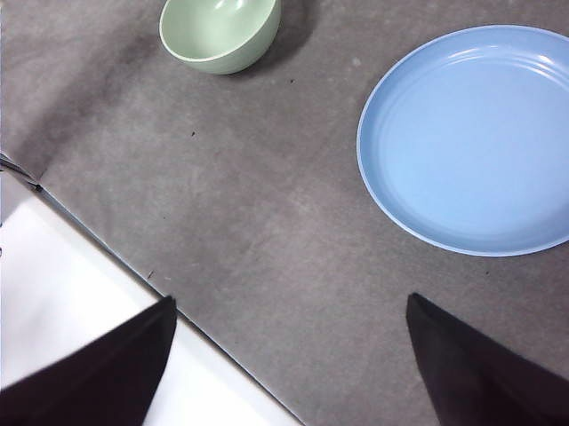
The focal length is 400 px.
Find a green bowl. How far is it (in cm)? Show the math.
Pixel: (218, 35)
Opposite edges: (161, 37), (274, 37)
Span in the image = 274 - 161 = 113 px
Physical span ≈ 12.6 cm
Distance = focal length · physical span / span in the image = 400 · 12.6 / 113 = 44.6 cm
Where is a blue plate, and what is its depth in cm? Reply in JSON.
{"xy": [463, 130], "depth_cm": 34.6}
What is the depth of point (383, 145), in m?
0.365
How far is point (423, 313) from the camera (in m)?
0.107
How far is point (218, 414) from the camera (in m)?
0.339
